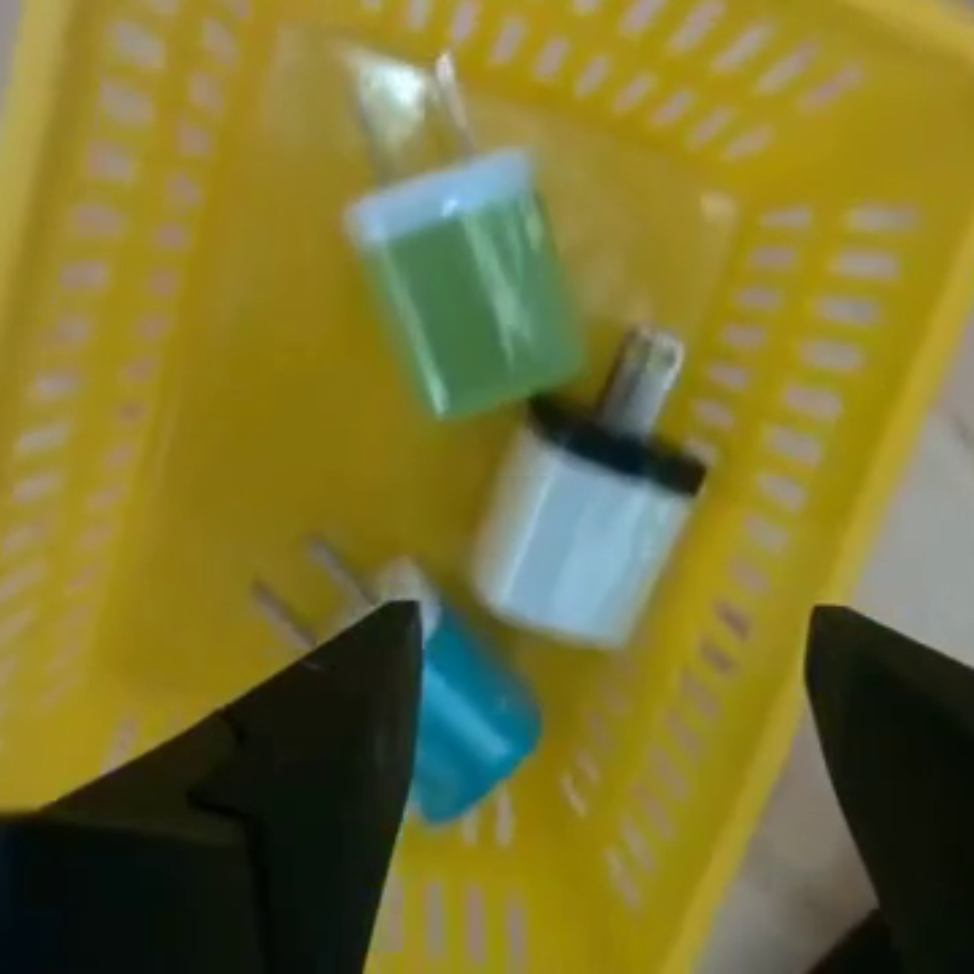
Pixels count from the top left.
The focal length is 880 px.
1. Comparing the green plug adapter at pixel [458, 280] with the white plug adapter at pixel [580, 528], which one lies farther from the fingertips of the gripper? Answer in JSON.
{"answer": "green plug adapter"}
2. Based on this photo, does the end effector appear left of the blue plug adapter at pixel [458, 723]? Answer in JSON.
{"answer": false}
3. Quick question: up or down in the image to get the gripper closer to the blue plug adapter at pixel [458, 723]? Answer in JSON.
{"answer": "down"}
